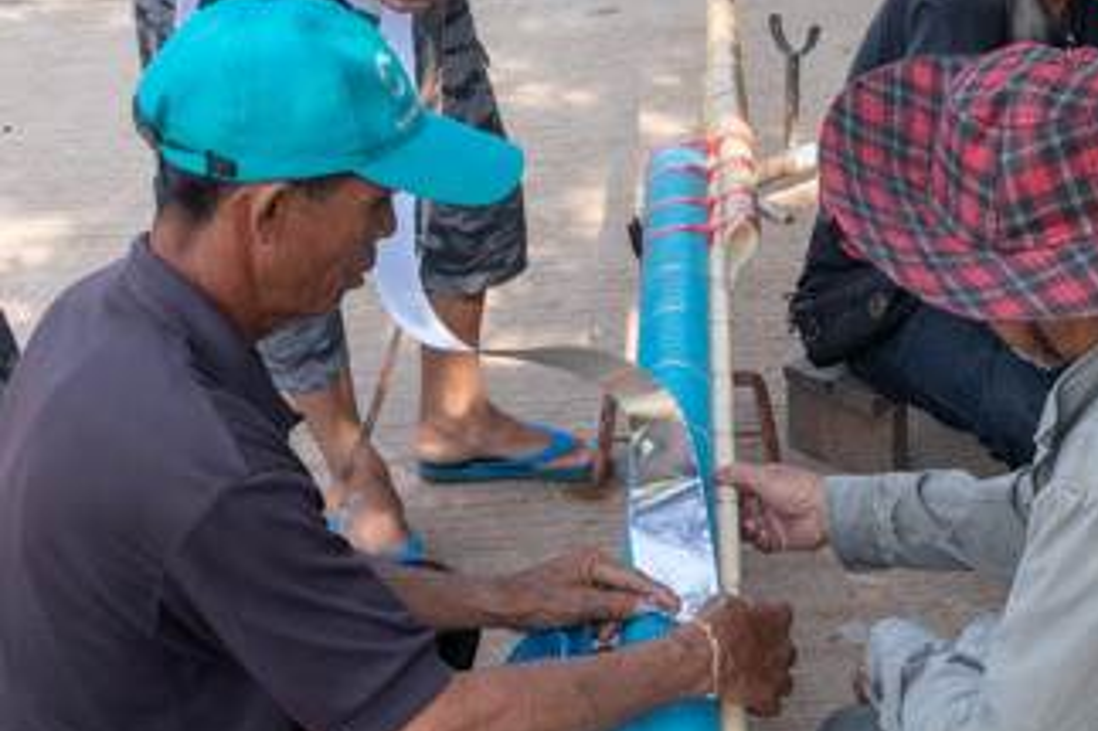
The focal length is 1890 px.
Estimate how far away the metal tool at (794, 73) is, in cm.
417.2
